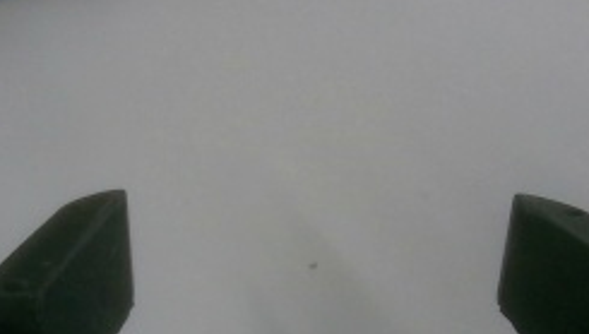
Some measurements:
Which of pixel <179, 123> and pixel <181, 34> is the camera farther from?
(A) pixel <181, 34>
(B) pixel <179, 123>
A
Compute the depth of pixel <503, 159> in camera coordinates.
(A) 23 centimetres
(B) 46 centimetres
A
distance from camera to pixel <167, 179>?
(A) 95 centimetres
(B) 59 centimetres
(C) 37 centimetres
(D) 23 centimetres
D
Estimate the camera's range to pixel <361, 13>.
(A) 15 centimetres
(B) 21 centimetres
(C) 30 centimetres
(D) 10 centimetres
C
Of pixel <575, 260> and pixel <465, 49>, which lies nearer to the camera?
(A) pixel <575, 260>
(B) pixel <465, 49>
A
